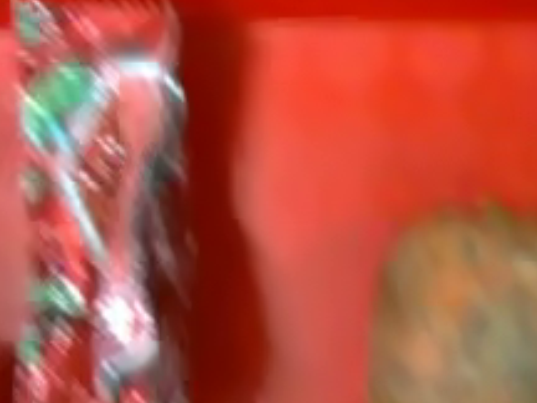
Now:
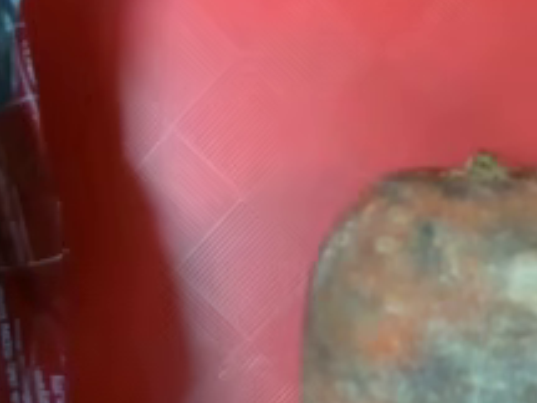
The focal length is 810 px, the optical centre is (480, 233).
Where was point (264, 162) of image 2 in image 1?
[322, 215]
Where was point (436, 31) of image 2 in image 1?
[435, 133]
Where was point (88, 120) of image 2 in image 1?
[209, 186]
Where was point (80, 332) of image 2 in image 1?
[197, 324]
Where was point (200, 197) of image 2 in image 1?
[279, 237]
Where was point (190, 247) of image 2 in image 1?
[271, 269]
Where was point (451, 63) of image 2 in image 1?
[444, 154]
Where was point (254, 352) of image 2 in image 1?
[311, 339]
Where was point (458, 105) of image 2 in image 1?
[448, 181]
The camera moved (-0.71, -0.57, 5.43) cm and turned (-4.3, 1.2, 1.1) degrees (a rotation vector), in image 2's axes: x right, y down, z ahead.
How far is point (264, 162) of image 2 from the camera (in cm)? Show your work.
In image 1: (322, 215)
Lens distortion: small
Without the rotation = (322, 215) rotated by (4.3, -1.2, -1.1) degrees = (303, 157)
Shift in x = 303 - 264 = 39 px
Pixels from centre = 303 - 480 = -177 px
Depth = (focal length * move right - pixels from centre * move ahead) / shift = (810 * (-0.71) - (-177) * 5.43) / 39 = (-575.1 - (-961.11)) / 39 = 386.01 / 39 = 9.9 cm
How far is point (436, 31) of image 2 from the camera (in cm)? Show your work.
In image 1: (435, 133)
Lens distortion: small
Without the rotation = (435, 133) rotated by (4.3, -1.2, -1.1) degrees = (415, 71)
Shift in y = 71 - 31 = 40 px
Pixels from centre = 71 - 233 = -162 px
Depth = (focal length * move down - pixels from centre * move ahead) / shift = (810 * (-0.57) - (-162) * 5.43) / 40 = (-461.7 - (-879.66)) / 40 = 417.96 / 40 = 10.4 cm
